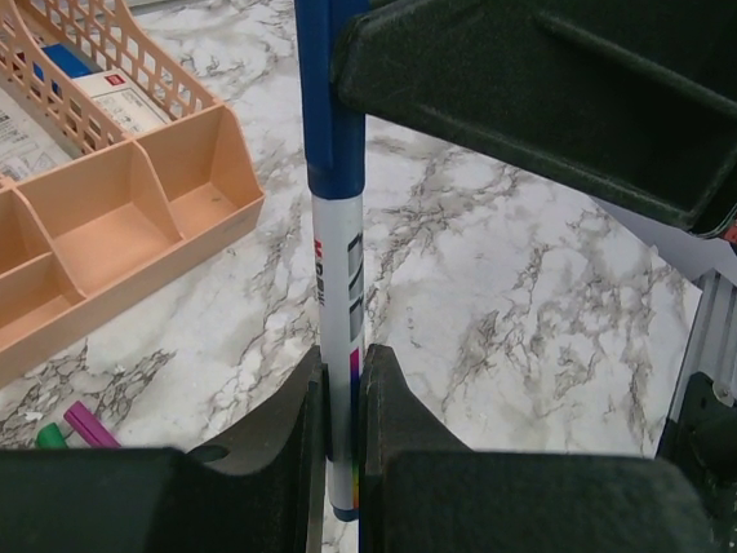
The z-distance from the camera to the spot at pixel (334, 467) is 0.131 m.
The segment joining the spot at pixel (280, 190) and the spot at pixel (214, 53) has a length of 0.199 m.
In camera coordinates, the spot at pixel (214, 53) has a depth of 0.565 m.
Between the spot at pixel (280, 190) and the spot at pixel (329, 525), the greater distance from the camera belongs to the spot at pixel (280, 190).
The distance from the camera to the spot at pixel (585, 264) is 0.607 m.
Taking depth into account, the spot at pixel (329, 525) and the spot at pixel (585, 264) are 0.436 m apart.
